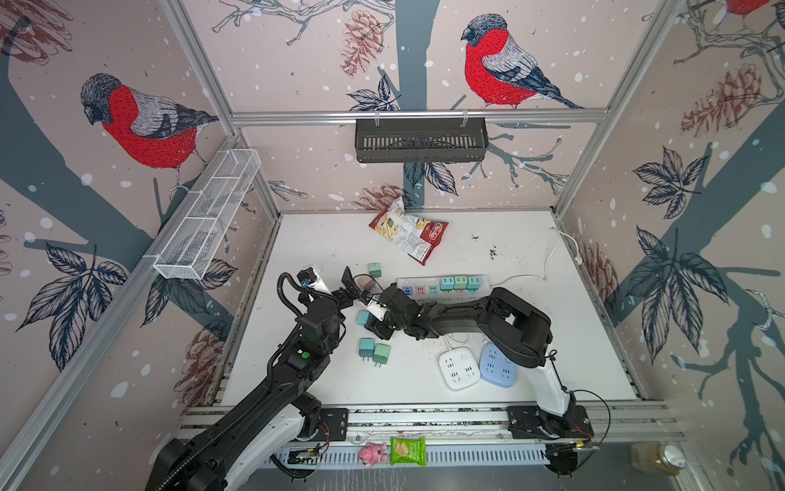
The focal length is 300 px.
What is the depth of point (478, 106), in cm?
95.1
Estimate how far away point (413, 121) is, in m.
0.94
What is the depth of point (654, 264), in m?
0.77
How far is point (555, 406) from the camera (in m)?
0.61
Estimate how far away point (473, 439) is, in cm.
73.3
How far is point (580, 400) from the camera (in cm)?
66.9
